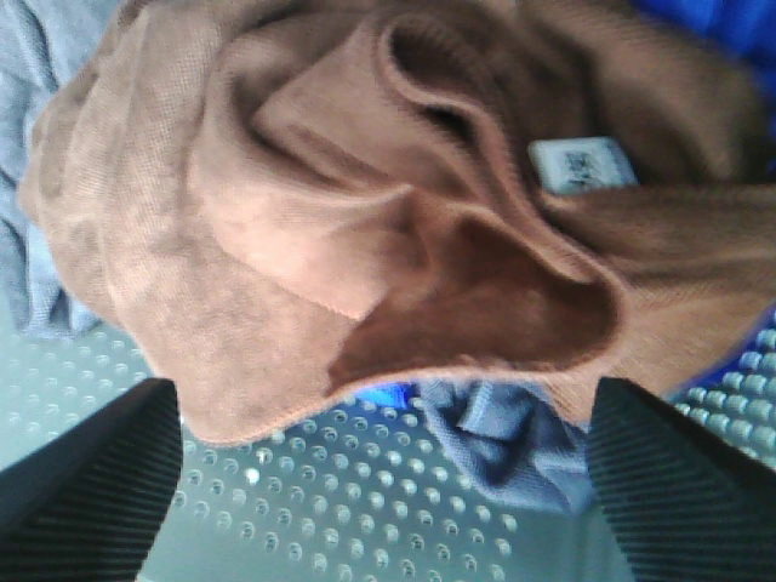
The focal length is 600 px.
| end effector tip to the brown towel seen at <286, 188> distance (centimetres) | 8.1 |
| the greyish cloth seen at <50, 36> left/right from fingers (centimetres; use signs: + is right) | -12.4 |
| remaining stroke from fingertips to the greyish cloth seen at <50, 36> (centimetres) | 14.4 |
